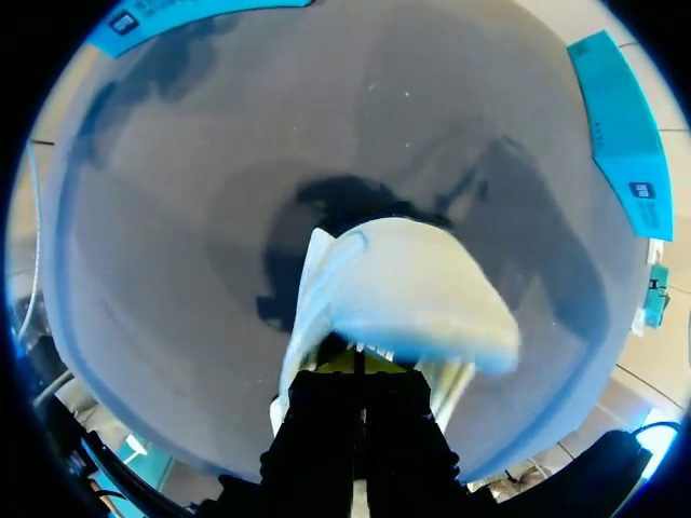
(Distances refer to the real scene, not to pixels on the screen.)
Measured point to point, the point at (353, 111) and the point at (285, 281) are 5 in apart.
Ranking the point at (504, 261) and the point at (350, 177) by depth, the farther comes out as the point at (504, 261).
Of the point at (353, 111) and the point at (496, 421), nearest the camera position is the point at (353, 111).
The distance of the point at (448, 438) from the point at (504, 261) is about 9 in.
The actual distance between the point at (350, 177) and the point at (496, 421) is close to 14 in.
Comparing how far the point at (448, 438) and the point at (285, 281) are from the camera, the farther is the point at (448, 438).
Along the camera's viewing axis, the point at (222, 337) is 6 in out.
